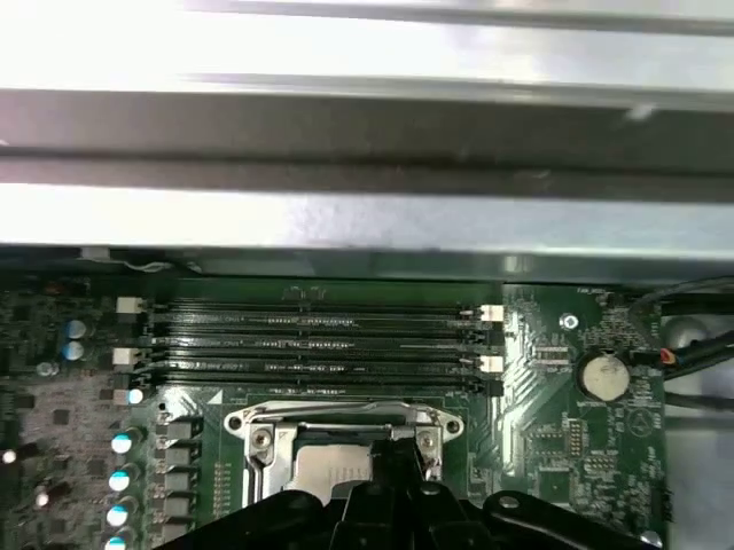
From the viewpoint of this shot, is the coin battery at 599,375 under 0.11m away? no
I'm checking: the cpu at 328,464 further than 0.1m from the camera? yes
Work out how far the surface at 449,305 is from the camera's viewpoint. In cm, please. 19.8cm
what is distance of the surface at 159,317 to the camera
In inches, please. 7.6in
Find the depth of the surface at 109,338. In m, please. 0.196m
